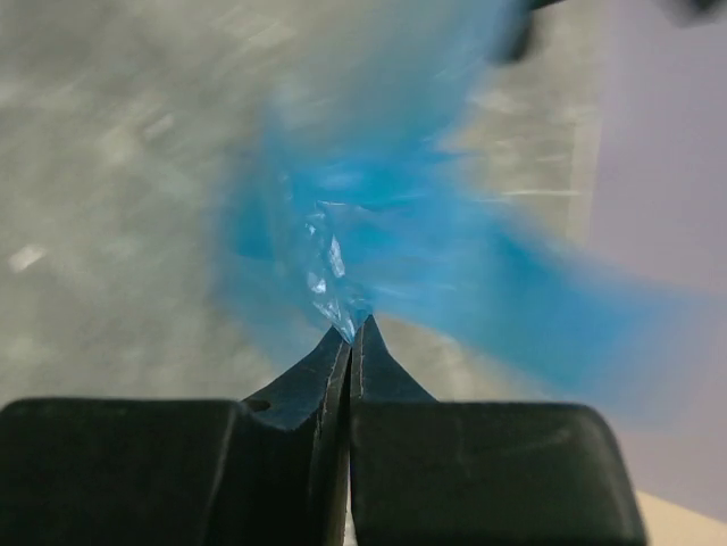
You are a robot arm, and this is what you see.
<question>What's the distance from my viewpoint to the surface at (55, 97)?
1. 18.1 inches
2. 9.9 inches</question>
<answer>2</answer>
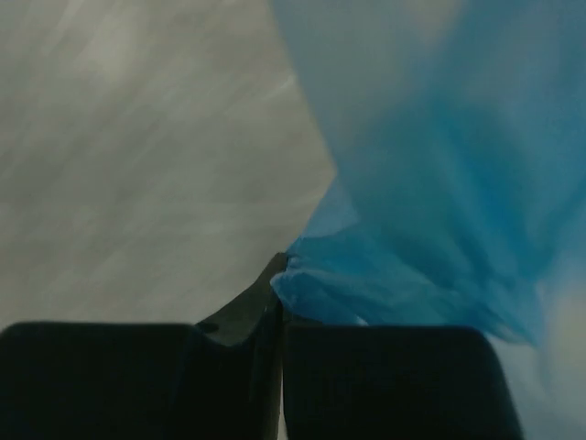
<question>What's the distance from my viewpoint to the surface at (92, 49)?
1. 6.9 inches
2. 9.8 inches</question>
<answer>2</answer>
